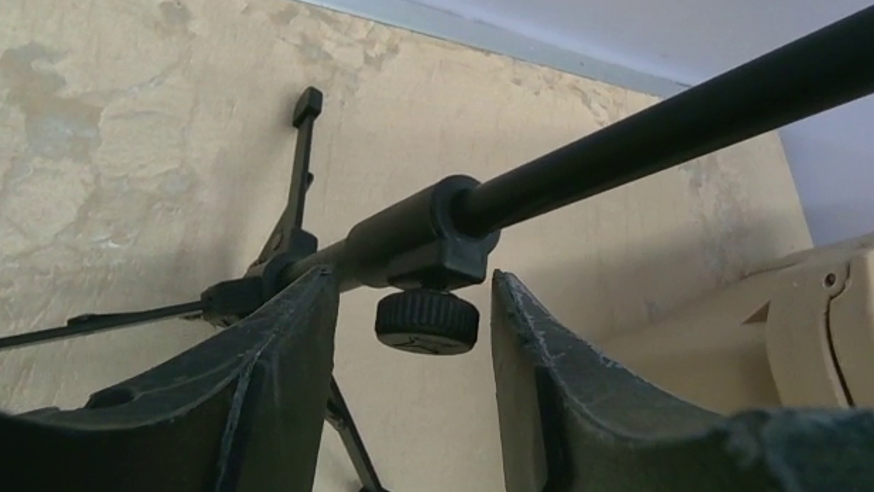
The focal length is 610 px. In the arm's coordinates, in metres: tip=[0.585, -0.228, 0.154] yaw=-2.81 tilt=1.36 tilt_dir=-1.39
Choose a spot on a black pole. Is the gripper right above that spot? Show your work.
Black pole: at (746, 100)
Where the gripper would land: (414, 283)
Offset right in the picture ≈ -0.007 m, after correcting for the viewing angle (in raw pixels, the point is right of the landing spot)
Offset up in the picture ≈ 0.001 m
Picture right, in the arm's axes = (cos(yaw), sin(yaw)) = (cos(-2.81), sin(-2.81)) = (-0.946, -0.326)
Picture up, in the arm's axes = (-sin(yaw), cos(yaw)) = (0.326, -0.946)
Move = offset right * picture right + offset up * picture up = -0.007 * (-0.946, -0.326) + 0.001 * (0.326, -0.946) = (0.007, 0.001) m
Target = tip + move = (0.585, -0.228) + (0.007, 0.001) = (0.592, -0.227) m
Distance to move = sqrt(0.007^2 + 0.001^2) = 0.007 m
Lined up (within 0.02 m)? 0.007 < 0.02, so yes
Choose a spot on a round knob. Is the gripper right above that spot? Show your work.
Round knob: at (427, 322)
Where the gripper would land: (414, 283)
Offset right in the picture ≈ -0.009 m, after correcting for the viewing angle (in raw pixels, the point is right of the landing spot)
Offset up in the picture ≈ -0.015 m
Picture right, in the arm's axes = (cos(yaw), sin(yaw)) = (cos(-2.81), sin(-2.81)) = (-0.946, -0.326)
Picture up, in the arm's axes = (-sin(yaw), cos(yaw)) = (0.326, -0.946)
Move = offset right * picture right + offset up * picture up = -0.009 * (-0.946, -0.326) + (-0.015) * (0.326, -0.946) = (0.004, 0.017) m
Target = tip + move = (0.585, -0.228) + (0.004, 0.017) = (0.589, -0.211) m
Distance to move = sqrt(0.004^2 + 0.017^2) = 0.017 m
Lined up (within 0.02 m)? 0.017 < 0.02, so yes
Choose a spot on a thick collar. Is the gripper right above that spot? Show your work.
Thick collar: at (418, 235)
Where the gripper would land: (414, 283)
Offset right in the picture ≈ -0.012 m
Offset up in the picture ≈ 0.003 m
Picture right, in the arm's axes = (cos(yaw), sin(yaw)) = (cos(-2.81), sin(-2.81)) = (-0.946, -0.326)
Picture up, in the arm's axes = (-sin(yaw), cos(yaw)) = (0.326, -0.946)
Move = offset right * picture right + offset up * picture up = -0.012 * (-0.946, -0.326) + 0.003 * (0.326, -0.946) = (0.012, 0.001) m
Target = tip + move = (0.585, -0.228) + (0.012, 0.001) = (0.597, -0.227) m
Distance to move = sqrt(0.012^2 + 0.001^2) = 0.012 m
Lined up (within 0.02 m)? 0.012 < 0.02, so yes
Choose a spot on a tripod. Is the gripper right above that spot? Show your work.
Tripod: at (297, 169)
Where the gripper would land: (414, 283)
Offset right in the picture ≈ 0.011 m, after correcting for the viewing angle (in raw pixels, the point is left of the landing spot)
Offset up in the picture ≈ 0.080 m
Picture right, in the arm's axes = (cos(yaw), sin(yaw)) = (cos(-2.81), sin(-2.81)) = (-0.946, -0.326)
Picture up, in the arm's axes = (-sin(yaw), cos(yaw)) = (0.326, -0.946)
Move = offset right * picture right + offset up * picture up = 0.011 * (-0.946, -0.326) + 0.080 * (0.326, -0.946) = (0.016, -0.079) m
Target = tip + move = (0.585, -0.228) + (0.016, -0.079) = (0.601, -0.307) m
Distance to move = sqrt(0.016^2 + (-0.079)^2) = 0.081 m
Lined up (within 0.02 m)? 0.081 >= 0.02, so no
